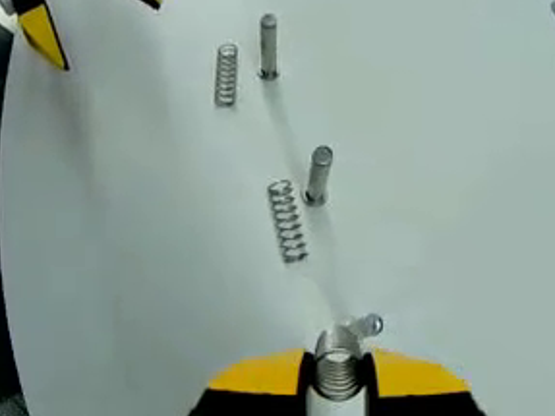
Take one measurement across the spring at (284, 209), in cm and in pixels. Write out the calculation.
Real size ≈ 5.5 cm
Edges: (278, 180), (296, 261)
Apparent size = √((296 - 278)² + (261 - 180)²) = 83 px
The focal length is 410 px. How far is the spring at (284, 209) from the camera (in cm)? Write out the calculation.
Depth = focal length × real size / apparent size = 410 × 5.5 / 83 = 27.2 cm
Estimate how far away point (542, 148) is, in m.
0.317
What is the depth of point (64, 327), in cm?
20.2
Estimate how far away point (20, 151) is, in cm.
24.9
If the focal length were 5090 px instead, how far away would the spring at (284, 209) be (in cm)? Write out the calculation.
Depth = focal length × real size / apparent size = 5090 × 5.5 / 83 = 337.3 cm
